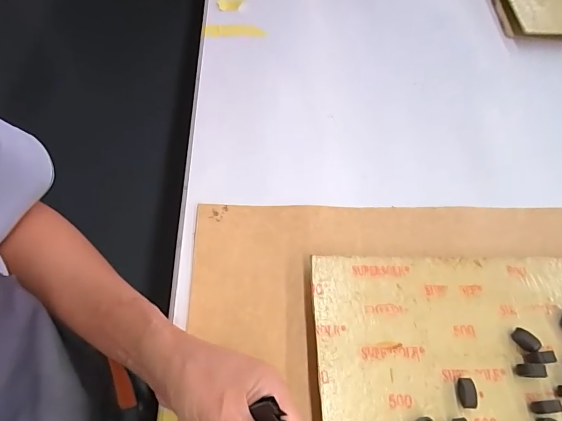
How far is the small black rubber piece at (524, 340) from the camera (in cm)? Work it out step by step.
Edge pixels: (514, 330), (538, 350)
True size ≈ 2.7 cm
Size in the image = sqrt((538 - 514)^2 + (350 - 330)^2) = 31 px
Focal length ≈ 390 px
Depth = focal length * true size / size in the image = 390 * 2.7 / 31 = 34.0 cm
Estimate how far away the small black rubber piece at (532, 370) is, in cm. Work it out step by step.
Edge pixels: (513, 369), (546, 371)
True size ≈ 2.7 cm
Size in the image = sqrt((546 - 513)^2 + (371 - 369)^2) = 33 px
Depth = focal length * true size / size in the image = 390 * 2.7 / 33 = 31.9 cm
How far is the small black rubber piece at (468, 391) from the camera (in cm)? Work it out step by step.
Edge pixels: (467, 377), (467, 408)
True size ≈ 2.5 cm
Size in the image = 408 - 377 = 31 px
Depth = focal length * true size / size in the image = 390 * 2.5 / 31 = 31.5 cm
